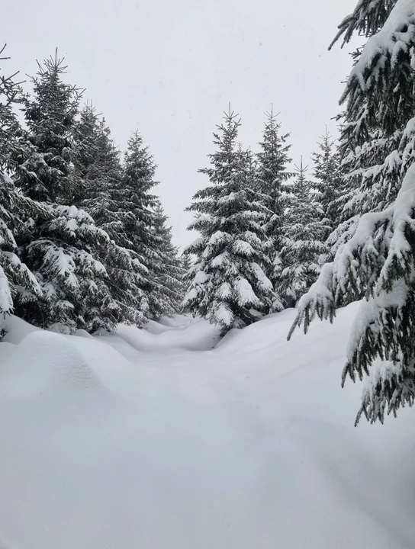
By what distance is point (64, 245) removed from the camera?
35.5ft

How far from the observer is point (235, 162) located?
14.9m

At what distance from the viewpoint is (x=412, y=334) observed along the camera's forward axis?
2.52 m

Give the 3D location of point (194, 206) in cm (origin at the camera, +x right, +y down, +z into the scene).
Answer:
(-68, -346, 1535)

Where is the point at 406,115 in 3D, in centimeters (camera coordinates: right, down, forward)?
(201, -160, 305)

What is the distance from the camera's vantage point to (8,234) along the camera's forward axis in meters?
7.21

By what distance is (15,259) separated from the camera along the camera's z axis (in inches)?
289

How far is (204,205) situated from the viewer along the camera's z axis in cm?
1527

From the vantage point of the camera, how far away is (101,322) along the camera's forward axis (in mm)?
13680

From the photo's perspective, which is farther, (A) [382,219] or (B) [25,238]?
(B) [25,238]

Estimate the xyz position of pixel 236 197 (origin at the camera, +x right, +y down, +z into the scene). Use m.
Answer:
(1.35, -3.61, 14.30)

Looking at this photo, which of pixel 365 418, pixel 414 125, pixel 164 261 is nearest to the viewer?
pixel 414 125

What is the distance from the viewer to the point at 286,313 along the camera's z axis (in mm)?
14195

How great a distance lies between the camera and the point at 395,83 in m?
2.67

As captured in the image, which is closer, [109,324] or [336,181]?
[109,324]

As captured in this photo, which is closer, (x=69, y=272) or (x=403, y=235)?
(x=403, y=235)

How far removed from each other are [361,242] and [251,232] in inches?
472

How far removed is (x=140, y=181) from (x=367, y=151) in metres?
14.3

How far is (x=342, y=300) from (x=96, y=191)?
14902 mm

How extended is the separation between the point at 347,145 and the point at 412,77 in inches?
40.4

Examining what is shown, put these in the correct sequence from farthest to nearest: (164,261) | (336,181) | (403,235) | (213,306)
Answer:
(164,261)
(336,181)
(213,306)
(403,235)

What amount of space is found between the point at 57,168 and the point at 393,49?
1100cm

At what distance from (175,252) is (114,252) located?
999 inches
